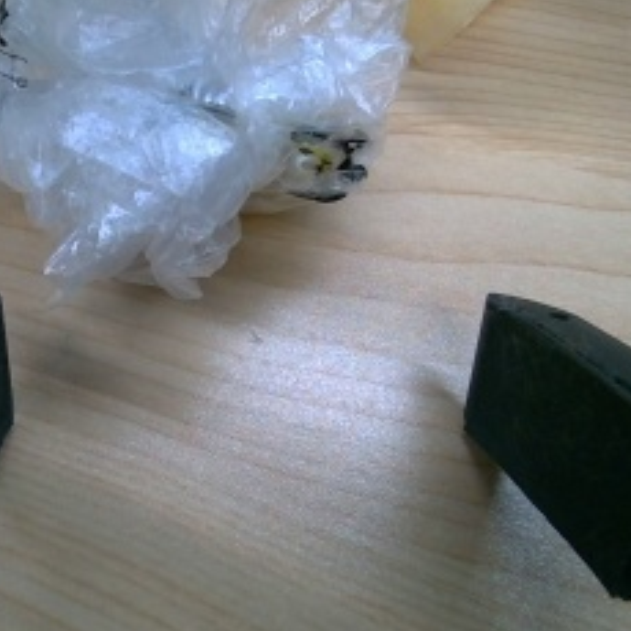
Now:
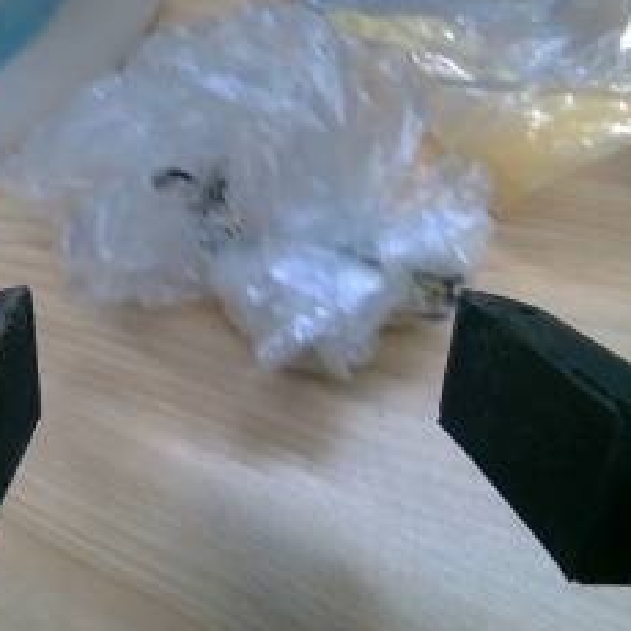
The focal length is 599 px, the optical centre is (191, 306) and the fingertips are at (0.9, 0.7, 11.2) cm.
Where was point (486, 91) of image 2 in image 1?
out of view
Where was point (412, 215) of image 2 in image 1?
[287, 38]
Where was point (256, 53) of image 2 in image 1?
out of view
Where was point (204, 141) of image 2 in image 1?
out of view
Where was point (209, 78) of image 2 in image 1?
out of view
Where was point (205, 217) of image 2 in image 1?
out of view
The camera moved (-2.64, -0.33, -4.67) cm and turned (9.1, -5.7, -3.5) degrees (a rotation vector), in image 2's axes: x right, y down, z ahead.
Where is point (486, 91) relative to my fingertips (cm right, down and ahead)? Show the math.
In image 1: out of view, so can't triangulate
Depth by eye ≈ 18.7 cm
Right of the camera = (x - centre x) × depth / focal length = (486 - 191) × 18.7 / 599 = 9.2 cm
Down from the camera = (y - centre y) × depth / focal length = (91 - 306) × 18.7 / 599 = -6.7 cm
From the fingertips = (right, down, depth) - fingertips = (9.2, -6.7, 18.7) - (0.9, 0.7, 11.2) = (8.3, -7.4, 7.5) cm
Between the fingers? no
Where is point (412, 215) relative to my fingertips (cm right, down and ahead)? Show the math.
In image 1: (287, 38)
Lens distortion: small
Corrected for the turn = (287, 38) rotated by (-9.1, 5.7, 3.5) degrees = (355, 149)
Disparity in y = 149 - 215 = -66 px
Pixels from centre = 149 - 306 = -157 px
Depth = (focal length × move down - pixels from centre × move ahead) / disparity = (599 × (-0.33) - (-157) × (-4.67)) / (-66) = (-197.67 - 733.19) / (-66) = -930.86 / (-66) = 14.1 cm
Right of the camera = (x - centre x) × depth / focal length = (412 - 191) × 14.1 / 599 = 5.2 cm
Down from the camera = (y - centre y) × depth / focal length = (215 - 306) × 14.1 / 599 = -2.1 cm
From the fingertips = (right, down, depth) - fingertips = (5.2, -2.1, 14.1) - (0.9, 0.7, 11.2) = (4.3, -2.8, 2.9) cm
Between the fingers? no
